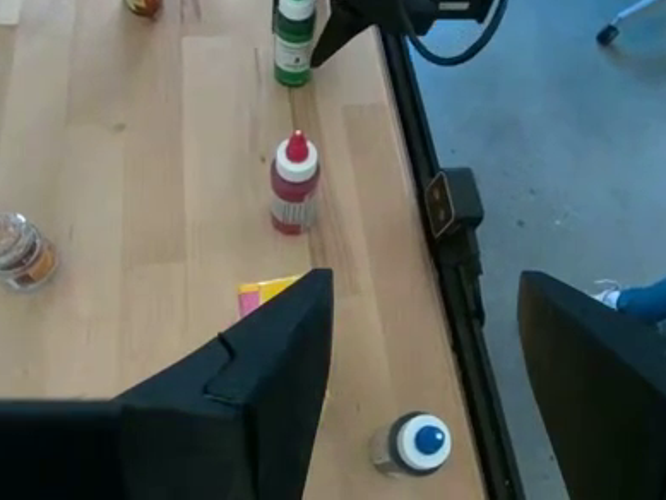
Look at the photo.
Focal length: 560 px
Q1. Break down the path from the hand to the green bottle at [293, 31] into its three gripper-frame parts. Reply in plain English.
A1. Estimate: 7.8 centimeters to the left, 2.8 centimeters up and 38.5 centimeters forward.

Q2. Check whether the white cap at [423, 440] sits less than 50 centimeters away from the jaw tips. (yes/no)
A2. yes

